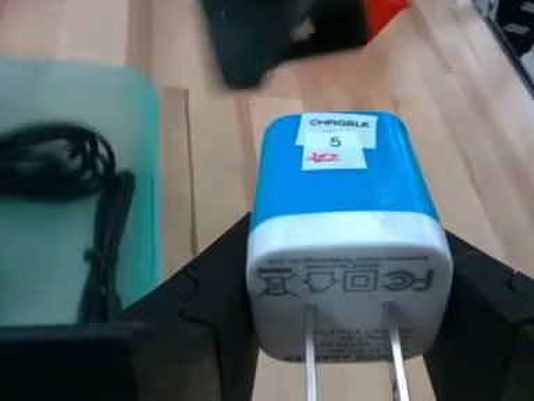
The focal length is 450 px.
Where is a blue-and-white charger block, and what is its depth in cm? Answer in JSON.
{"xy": [352, 213], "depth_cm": 7.5}
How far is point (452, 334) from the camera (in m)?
0.076
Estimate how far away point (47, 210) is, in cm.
29.2
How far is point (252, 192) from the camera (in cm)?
34.8
